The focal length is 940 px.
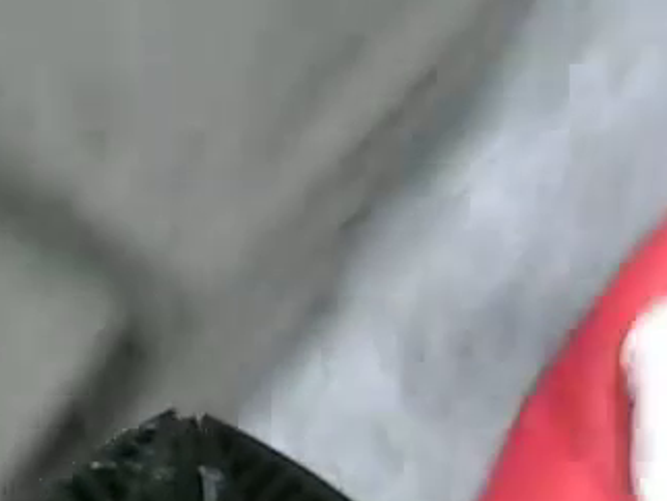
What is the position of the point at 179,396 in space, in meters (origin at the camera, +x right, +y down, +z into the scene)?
(-0.031, 0.029, 0.187)

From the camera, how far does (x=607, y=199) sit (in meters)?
0.183

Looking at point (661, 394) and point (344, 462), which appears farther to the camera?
point (344, 462)

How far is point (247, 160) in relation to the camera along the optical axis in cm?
17.2

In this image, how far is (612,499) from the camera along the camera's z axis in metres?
0.174

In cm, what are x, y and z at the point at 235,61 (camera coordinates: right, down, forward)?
(-1.7, -3.3, 16.6)

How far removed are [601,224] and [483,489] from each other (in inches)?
2.24

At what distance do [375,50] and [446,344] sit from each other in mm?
60

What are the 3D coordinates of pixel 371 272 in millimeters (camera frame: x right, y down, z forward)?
(7, 4, 182)

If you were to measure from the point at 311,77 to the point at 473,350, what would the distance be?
6.4 cm

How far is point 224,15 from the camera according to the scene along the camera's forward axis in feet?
0.537

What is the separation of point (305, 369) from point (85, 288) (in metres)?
0.046

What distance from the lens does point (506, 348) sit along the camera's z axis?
0.626 ft

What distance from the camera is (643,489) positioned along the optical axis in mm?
164

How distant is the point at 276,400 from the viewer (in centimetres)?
18.9

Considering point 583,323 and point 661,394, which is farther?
point 583,323

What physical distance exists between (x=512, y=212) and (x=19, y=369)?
0.329ft

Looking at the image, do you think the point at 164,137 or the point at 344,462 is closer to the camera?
the point at 164,137

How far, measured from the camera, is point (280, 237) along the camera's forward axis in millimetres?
178

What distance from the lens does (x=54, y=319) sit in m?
0.178

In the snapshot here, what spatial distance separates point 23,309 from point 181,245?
0.033 metres
